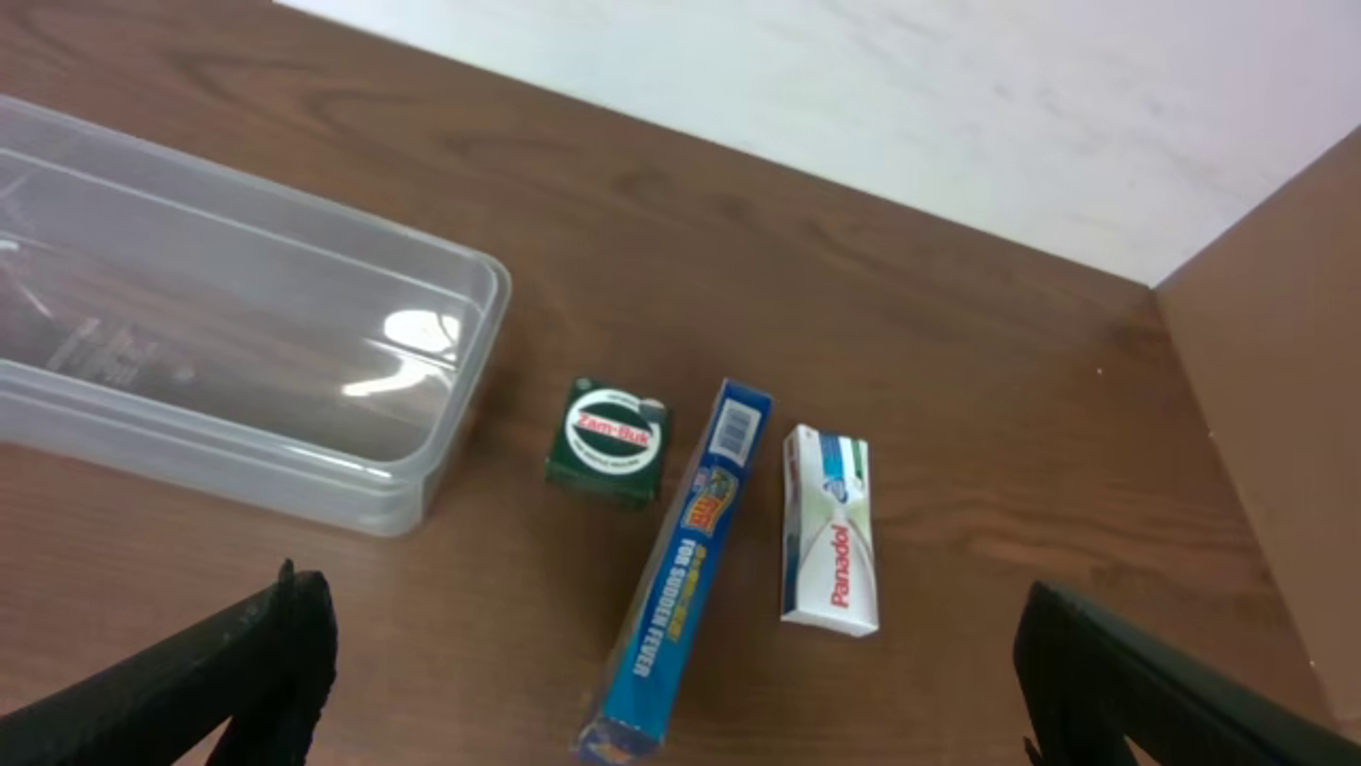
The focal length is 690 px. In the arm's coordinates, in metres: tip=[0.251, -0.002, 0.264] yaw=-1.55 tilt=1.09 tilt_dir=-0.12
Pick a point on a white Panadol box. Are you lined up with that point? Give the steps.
White Panadol box: pixel (828, 528)
Spot straight below the gripper: below the picture
Gap right in the picture: about 0.156 m
Gap up in the picture: about 0.143 m
Picture right, in the arm's axes = (cos(yaw), sin(yaw)) = (cos(-1.55), sin(-1.55)) = (0.021, -1.000)
Picture up, in the arm's axes = (-sin(yaw), cos(yaw)) = (1.000, 0.021)
Move = gap right * picture right + gap up * picture up = 0.156 * (0.021, -1.000) + 0.143 * (1.000, 0.021) = (0.146, -0.153) m
Goal = tip + move = (0.251, -0.002) + (0.146, -0.153) = (0.397, -0.155) m
Distance to move = sqrt(0.146^2 + (-0.153)^2) = 0.211 m
Lined up (within 0.02 m)? 0.211 >= 0.02, so no
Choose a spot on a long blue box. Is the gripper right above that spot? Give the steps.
Long blue box: pixel (685, 564)
Spot straight below the gripper: below the picture
Gap right in the picture: about 0.050 m
Gap up in the picture: about 0.081 m
Picture right, in the arm's axes = (cos(yaw), sin(yaw)) = (cos(-1.55), sin(-1.55)) = (0.021, -1.000)
Picture up, in the arm's axes = (-sin(yaw), cos(yaw)) = (1.000, 0.021)
Move = gap right * picture right + gap up * picture up = 0.050 * (0.021, -1.000) + 0.081 * (1.000, 0.021) = (0.082, -0.048) m
Goal = tip + move = (0.251, -0.002) + (0.082, -0.048) = (0.333, -0.050) m
Distance to move = sqrt(0.082^2 + (-0.048)^2) = 0.095 m
Lined up (within 0.02 m)? 0.095 >= 0.02, so no
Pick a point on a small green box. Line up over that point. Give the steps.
Small green box: pixel (611, 439)
Spot straight below the gripper: below the picture
Gap right in the picture: about 0.026 m
Gap up in the picture: about 0.182 m
Picture right, in the arm's axes = (cos(yaw), sin(yaw)) = (cos(-1.55), sin(-1.55)) = (0.021, -1.000)
Picture up, in the arm's axes = (-sin(yaw), cos(yaw)) = (1.000, 0.021)
Move = gap right * picture right + gap up * picture up = 0.026 * (0.021, -1.000) + 0.182 * (1.000, 0.021) = (0.183, -0.022) m
Goal = tip + move = (0.251, -0.002) + (0.183, -0.022) = (0.434, -0.024) m
Distance to move = sqrt(0.183^2 + (-0.022)^2) = 0.184 m
Lined up to begin with (within 0.02 m)? 0.184 >= 0.02, so no
